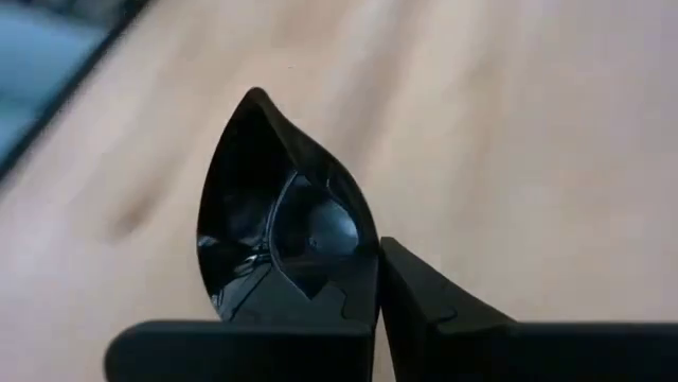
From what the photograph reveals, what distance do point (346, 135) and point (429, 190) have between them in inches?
1.94

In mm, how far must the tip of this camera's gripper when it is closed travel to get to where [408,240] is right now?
42

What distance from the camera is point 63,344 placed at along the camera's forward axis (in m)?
0.144

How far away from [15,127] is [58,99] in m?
0.028

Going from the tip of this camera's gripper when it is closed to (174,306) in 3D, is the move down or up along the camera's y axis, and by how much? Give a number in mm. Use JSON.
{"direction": "down", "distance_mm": 30}

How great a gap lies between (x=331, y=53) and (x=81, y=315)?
178mm

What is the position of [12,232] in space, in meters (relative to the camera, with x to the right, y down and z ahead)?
(-0.164, 0.020, 0.169)

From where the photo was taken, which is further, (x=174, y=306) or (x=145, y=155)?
(x=145, y=155)

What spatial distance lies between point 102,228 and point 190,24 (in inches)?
5.44

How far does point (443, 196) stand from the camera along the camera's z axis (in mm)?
153

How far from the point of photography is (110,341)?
14.3cm

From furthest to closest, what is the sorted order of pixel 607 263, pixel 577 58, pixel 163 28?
pixel 163 28
pixel 577 58
pixel 607 263

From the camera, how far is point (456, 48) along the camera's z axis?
18.9 centimetres

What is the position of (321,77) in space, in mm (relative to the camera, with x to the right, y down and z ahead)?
(-11, -64, 190)

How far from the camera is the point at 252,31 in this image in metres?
0.211

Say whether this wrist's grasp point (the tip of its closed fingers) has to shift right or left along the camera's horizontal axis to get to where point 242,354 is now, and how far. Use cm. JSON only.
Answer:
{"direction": "left", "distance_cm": 2.1}

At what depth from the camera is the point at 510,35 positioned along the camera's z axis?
188mm

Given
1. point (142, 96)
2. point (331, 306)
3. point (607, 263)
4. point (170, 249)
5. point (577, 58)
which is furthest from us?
point (142, 96)

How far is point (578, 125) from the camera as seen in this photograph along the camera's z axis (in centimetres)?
16.1

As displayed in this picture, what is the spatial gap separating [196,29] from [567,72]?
8.53 inches

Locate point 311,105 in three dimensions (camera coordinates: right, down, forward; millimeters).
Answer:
(-15, -47, 182)

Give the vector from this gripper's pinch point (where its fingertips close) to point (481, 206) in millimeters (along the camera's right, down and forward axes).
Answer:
(51, -13, 40)

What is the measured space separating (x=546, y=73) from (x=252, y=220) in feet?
0.534

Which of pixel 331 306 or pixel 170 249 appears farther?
pixel 170 249

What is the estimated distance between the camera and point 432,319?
5.9 centimetres

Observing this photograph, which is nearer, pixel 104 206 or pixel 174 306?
pixel 174 306

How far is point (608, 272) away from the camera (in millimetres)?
133
